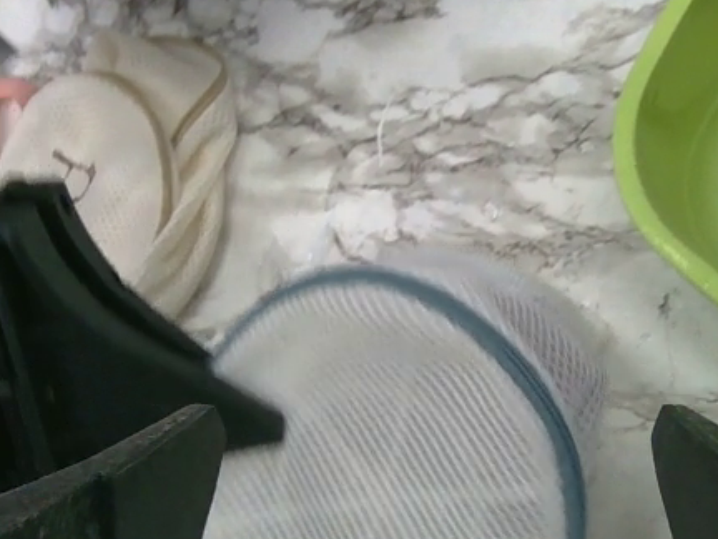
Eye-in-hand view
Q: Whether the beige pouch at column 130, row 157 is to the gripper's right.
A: no
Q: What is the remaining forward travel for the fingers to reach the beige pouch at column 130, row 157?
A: 267 millimetres
